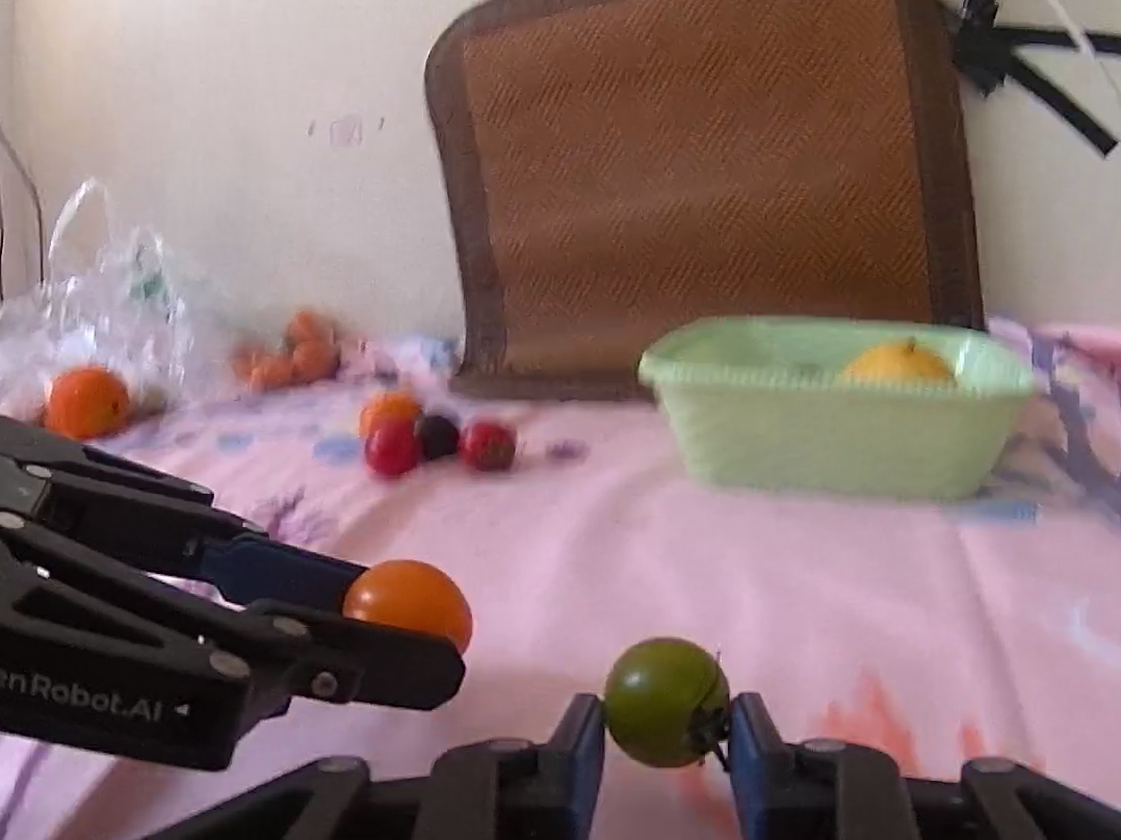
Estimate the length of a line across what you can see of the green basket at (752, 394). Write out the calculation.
Physical span ≈ 15.1 cm
Edge pixels: (659, 397), (1017, 418)
Span in the image = √((1017 - 659)² + (418 - 397)²) = 359 px
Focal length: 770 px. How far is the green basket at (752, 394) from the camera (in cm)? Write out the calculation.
Distance = focal length · physical span / span in the image = 770 · 15.1 / 359 = 32.4 cm
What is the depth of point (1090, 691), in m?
0.189
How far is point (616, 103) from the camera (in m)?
0.493
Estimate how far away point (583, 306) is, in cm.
56.1
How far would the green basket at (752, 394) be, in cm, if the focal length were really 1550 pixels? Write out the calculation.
Distance = focal length · physical span / span in the image = 1550 · 15.1 / 359 = 65.2 cm
